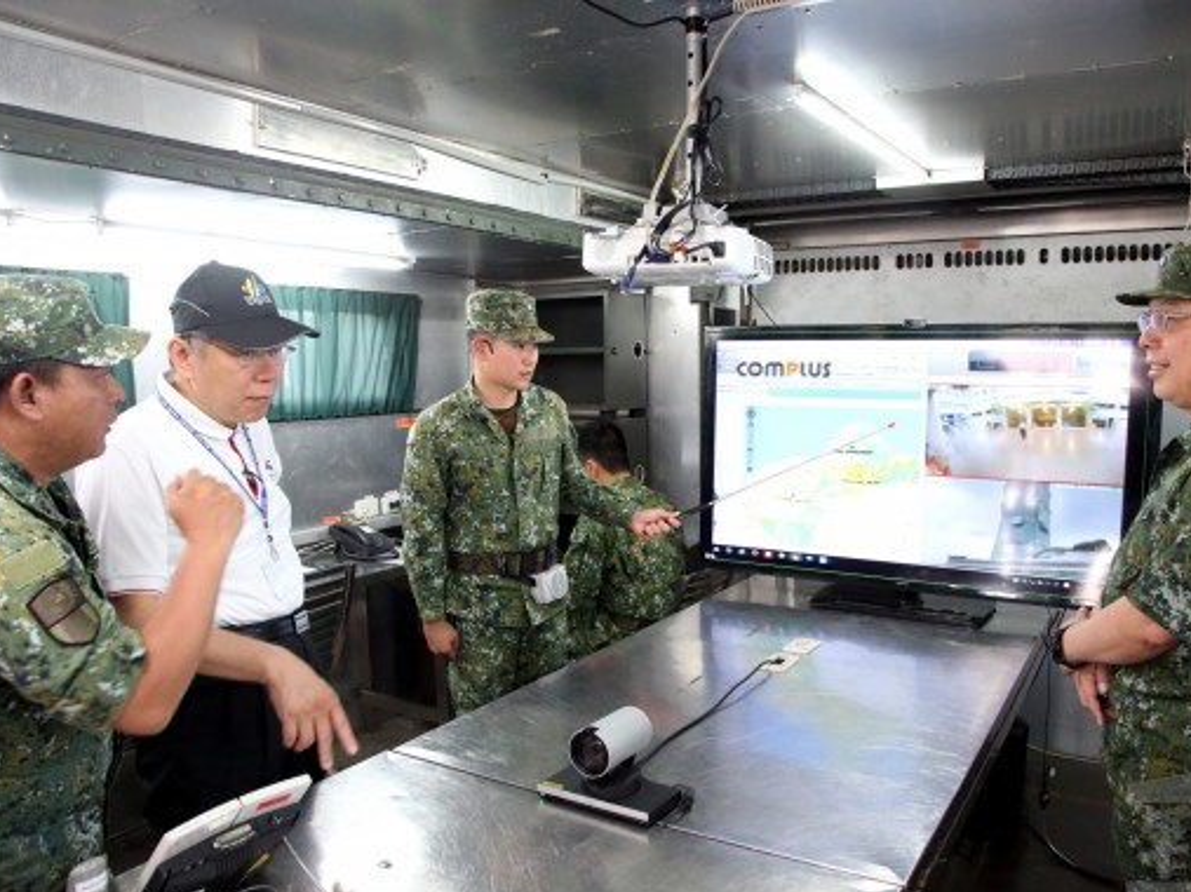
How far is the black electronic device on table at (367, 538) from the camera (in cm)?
362.3
